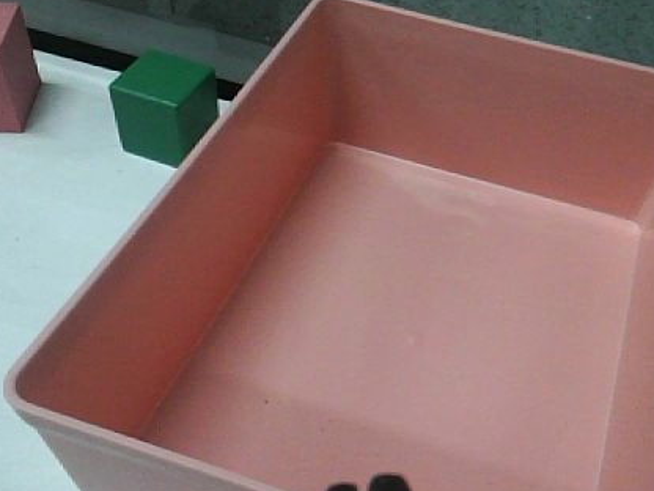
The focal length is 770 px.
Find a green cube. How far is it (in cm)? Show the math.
Location: (165, 93)
Opposite edges: (146, 156), (176, 56)
Size in the image = sqrt((176 - 146)^2 + (156 - 56)^2) = 104 px
Real size ≈ 6.6 cm
Depth = focal length * real size / size in the image = 770 * 6.6 / 104 = 48.9 cm
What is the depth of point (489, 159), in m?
0.508
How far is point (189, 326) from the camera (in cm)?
40.3
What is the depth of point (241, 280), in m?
0.449
